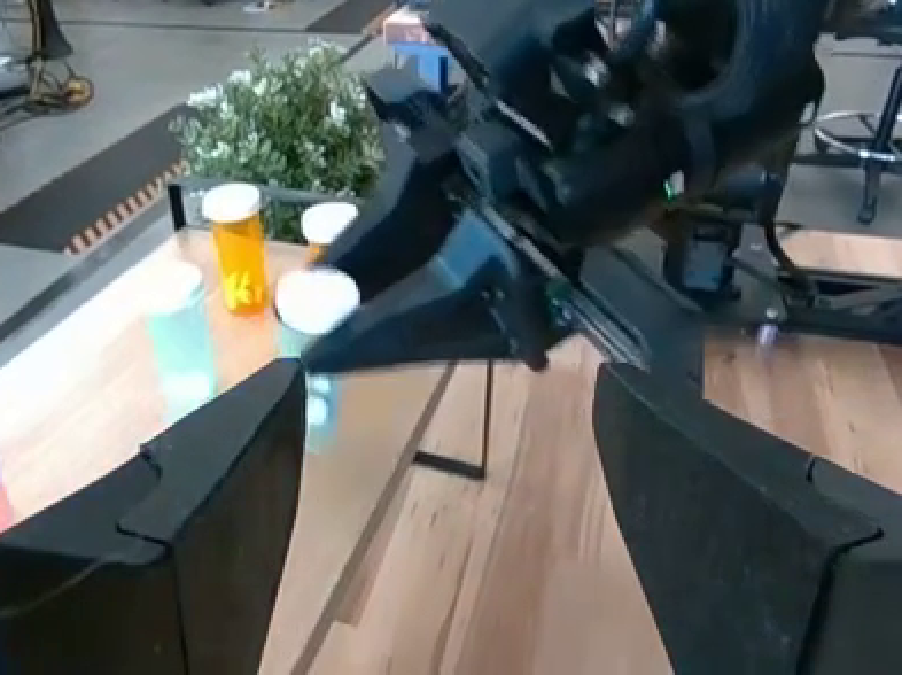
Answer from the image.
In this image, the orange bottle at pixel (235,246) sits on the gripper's left.
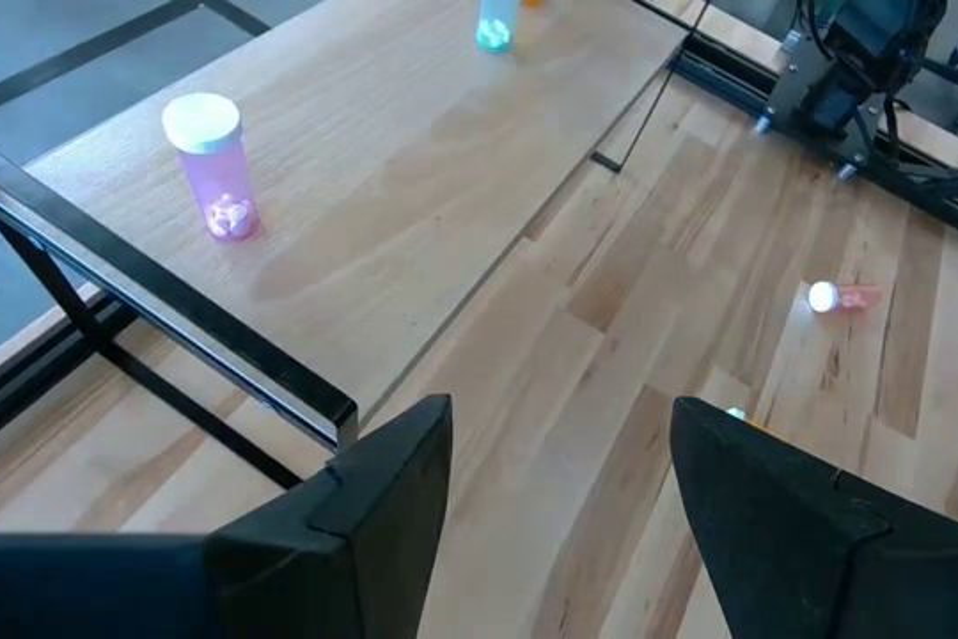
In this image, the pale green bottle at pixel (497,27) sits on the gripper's left.
